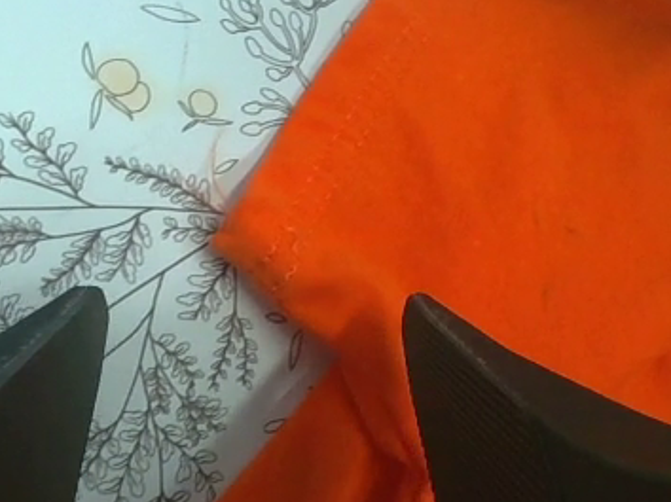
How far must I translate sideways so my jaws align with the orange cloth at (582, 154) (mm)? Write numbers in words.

right: ninety-three millimetres

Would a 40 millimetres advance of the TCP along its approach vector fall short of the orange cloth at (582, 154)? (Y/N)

Y

